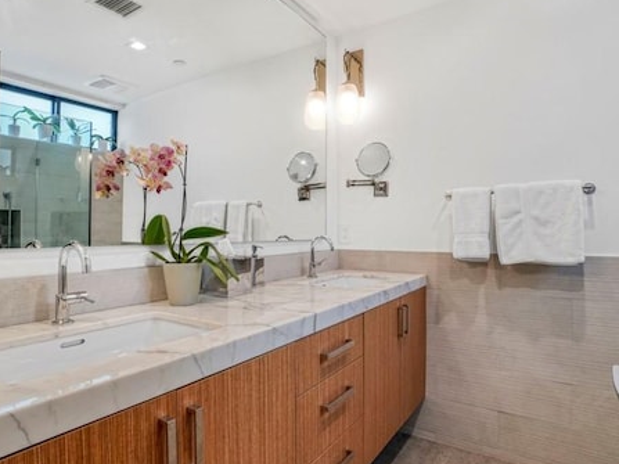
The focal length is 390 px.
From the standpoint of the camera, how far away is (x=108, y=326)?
107cm

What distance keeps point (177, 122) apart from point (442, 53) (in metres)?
1.46

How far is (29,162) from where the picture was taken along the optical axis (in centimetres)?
109

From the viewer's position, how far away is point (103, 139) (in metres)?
1.28

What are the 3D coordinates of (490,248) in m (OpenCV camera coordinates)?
(0.87, 0.08, 1.94)

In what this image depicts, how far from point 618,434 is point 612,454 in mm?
93

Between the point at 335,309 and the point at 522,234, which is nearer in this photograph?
the point at 335,309

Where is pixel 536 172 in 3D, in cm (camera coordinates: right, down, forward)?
(105, -28, 187)

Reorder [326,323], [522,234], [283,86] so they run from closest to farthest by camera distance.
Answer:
[326,323], [522,234], [283,86]

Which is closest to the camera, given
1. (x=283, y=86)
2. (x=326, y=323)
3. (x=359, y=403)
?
(x=326, y=323)

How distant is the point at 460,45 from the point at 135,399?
2183mm

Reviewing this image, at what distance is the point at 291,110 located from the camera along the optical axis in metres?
2.21

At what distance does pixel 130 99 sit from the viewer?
1347 millimetres

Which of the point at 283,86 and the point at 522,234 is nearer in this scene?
the point at 522,234

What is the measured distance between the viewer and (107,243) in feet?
4.22

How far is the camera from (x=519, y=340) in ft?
6.20

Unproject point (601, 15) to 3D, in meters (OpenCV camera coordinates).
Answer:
(1.25, -0.93, 1.76)

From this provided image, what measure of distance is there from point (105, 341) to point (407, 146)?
178 centimetres

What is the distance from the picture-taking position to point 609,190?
1727 mm

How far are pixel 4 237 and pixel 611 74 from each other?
2.34m

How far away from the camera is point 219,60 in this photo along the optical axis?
1.76 m

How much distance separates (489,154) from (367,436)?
143cm

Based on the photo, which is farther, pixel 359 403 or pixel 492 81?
pixel 492 81
